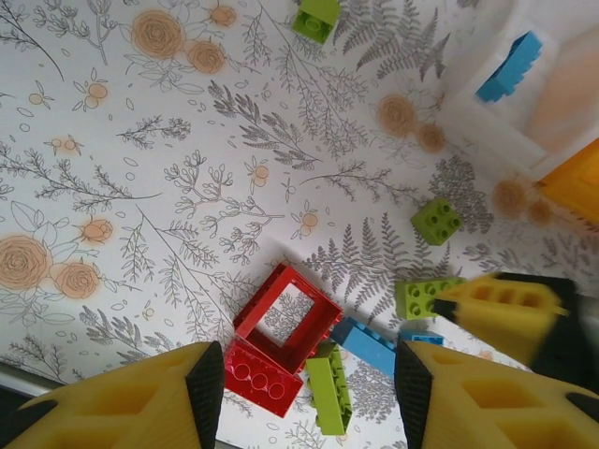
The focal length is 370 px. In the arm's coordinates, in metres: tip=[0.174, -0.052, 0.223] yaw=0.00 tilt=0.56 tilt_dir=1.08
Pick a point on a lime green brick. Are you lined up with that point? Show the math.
Lime green brick: pixel (437, 220)
Where the gripper would land: (234, 278)
Offset right in the image ≈ 0.176 m
Offset up in the image ≈ 0.046 m
Image right, in the arm's axes = (cos(yaw), sin(yaw)) = (cos(0.00), sin(0.00)) = (1.000, 0.000)
Image up, in the arm's axes = (-sin(yaw), cos(yaw)) = (0.000, 1.000)
Move = offset right × image right + offset up × image up = 0.176 × (1.000, 0.000) + 0.046 × (0.000, 1.000) = (0.176, 0.046) m
New position = tip + move = (0.174, -0.052) + (0.176, 0.046) = (0.350, -0.006) m
Distance to move = √(0.176² + 0.046²) = 0.182 m
Lined up (within 0.02 m)? 0.182 ≥ 0.02, so no
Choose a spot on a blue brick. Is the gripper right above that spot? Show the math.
Blue brick: pixel (365, 343)
Where the gripper would land: (234, 278)
Offset right in the image ≈ 0.100 m
Offset up in the image ≈ -0.053 m
Image right, in the arm's axes = (cos(yaw), sin(yaw)) = (cos(0.00), sin(0.00)) = (1.000, 0.000)
Image up, in the arm's axes = (-sin(yaw), cos(yaw)) = (0.000, 1.000)
Move = offset right × image right + offset up × image up = 0.100 × (1.000, 0.000) + (-0.053) × (0.000, 1.000) = (0.100, -0.053) m
New position = tip + move = (0.174, -0.052) + (0.100, -0.053) = (0.274, -0.105) m
Distance to move = √(0.100² + (-0.053)²) = 0.113 m
Lined up (within 0.02 m)? 0.113 ≥ 0.02, so no
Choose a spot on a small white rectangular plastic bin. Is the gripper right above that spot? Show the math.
Small white rectangular plastic bin: pixel (537, 126)
Where the gripper would land: (234, 278)
Offset right in the image ≈ 0.300 m
Offset up in the image ≈ 0.140 m
Image right, in the arm's axes = (cos(yaw), sin(yaw)) = (cos(0.00), sin(0.00)) = (1.000, 0.000)
Image up, in the arm's axes = (-sin(yaw), cos(yaw)) = (0.000, 1.000)
Move = offset right × image right + offset up × image up = 0.300 × (1.000, 0.000) + 0.140 × (0.000, 1.000) = (0.300, 0.140) m
New position = tip + move = (0.174, -0.052) + (0.300, 0.140) = (0.474, 0.088) m
Distance to move = √(0.300² + 0.140²) = 0.331 m
Lined up (within 0.02 m)? 0.331 ≥ 0.02, so no
